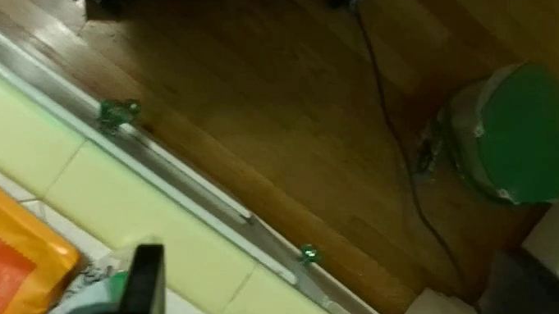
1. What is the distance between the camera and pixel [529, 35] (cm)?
148.7 centimeters
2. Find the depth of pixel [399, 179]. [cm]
144.7 centimeters
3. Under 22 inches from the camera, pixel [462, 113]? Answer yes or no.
no
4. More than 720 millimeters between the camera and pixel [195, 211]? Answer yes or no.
no
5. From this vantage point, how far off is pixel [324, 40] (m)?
1.375 meters
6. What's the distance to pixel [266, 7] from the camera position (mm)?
1339 millimeters
